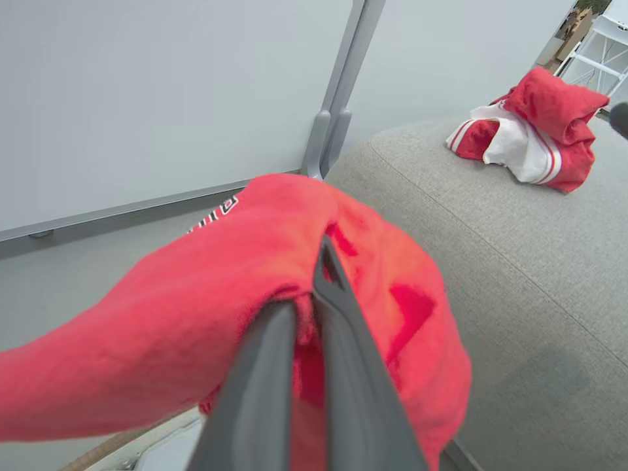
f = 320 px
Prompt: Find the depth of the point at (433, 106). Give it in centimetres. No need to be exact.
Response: about 99 centimetres

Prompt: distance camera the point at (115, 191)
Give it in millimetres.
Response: about 531 millimetres

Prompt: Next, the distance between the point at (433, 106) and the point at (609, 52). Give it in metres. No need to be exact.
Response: about 3.13 metres

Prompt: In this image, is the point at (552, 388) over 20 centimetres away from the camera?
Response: yes

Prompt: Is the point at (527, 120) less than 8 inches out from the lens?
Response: no

